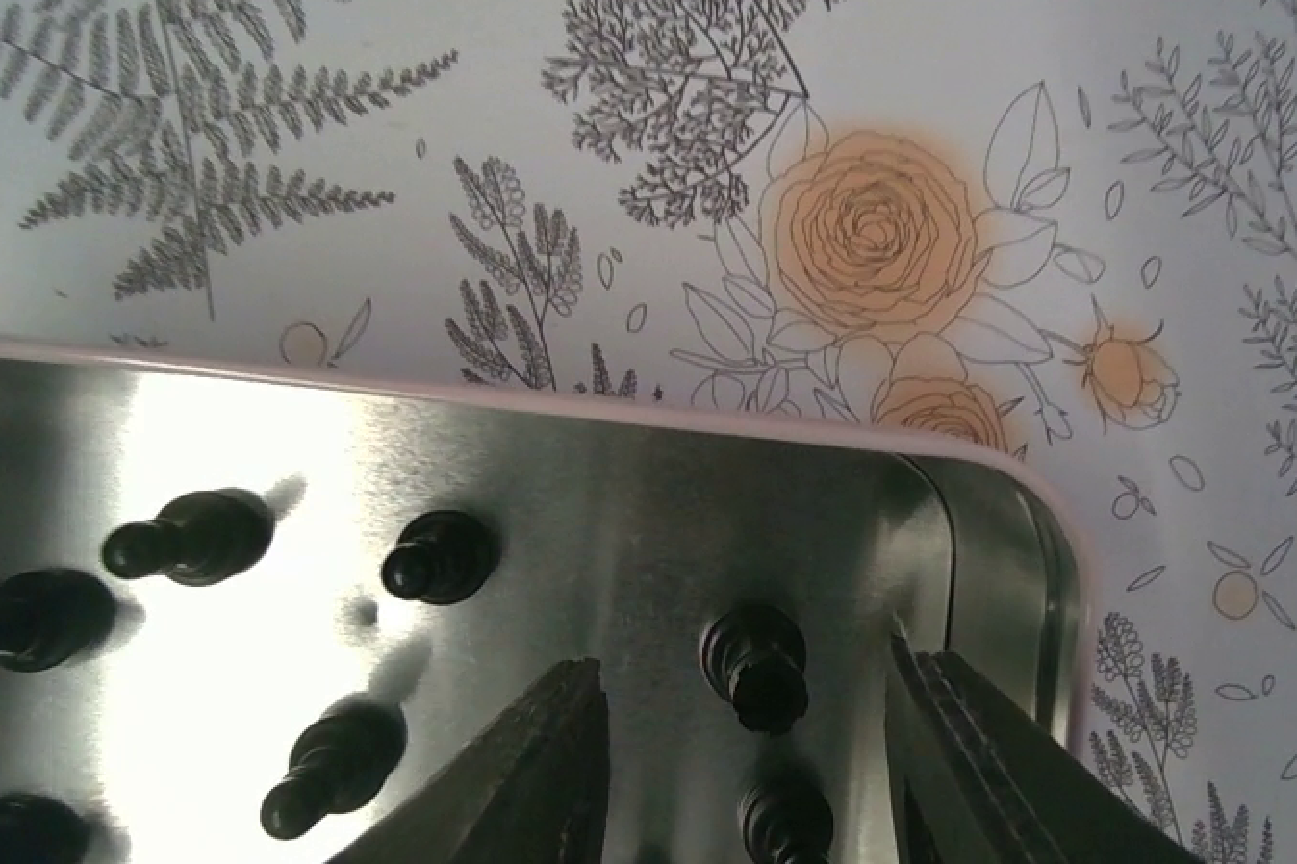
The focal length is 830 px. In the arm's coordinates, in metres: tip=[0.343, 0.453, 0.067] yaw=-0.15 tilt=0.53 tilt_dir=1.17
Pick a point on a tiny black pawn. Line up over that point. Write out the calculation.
Tiny black pawn: at (441, 560)
Going straight down, the gripper lands at: (743, 655)
Gap right in the picture ≈ -0.046 m
Gap up in the picture ≈ 0.013 m
Picture right, in the arm's axes = (cos(yaw), sin(yaw)) = (cos(-0.15), sin(-0.15)) = (0.989, -0.149)
Picture up, in the arm's axes = (-sin(yaw), cos(yaw)) = (0.149, 0.989)
Move = gap right * picture right + gap up * picture up = -0.046 * (0.989, -0.149) + 0.013 * (0.149, 0.989) = (-0.044, 0.020) m
New position = tip + move = (0.343, 0.453) + (-0.044, 0.020) = (0.299, 0.473) m
Distance to move = sqrt((-0.044)^2 + 0.020^2) = 0.048 m
Lined up to begin with (within 0.02 m)? 0.048 >= 0.02, so no
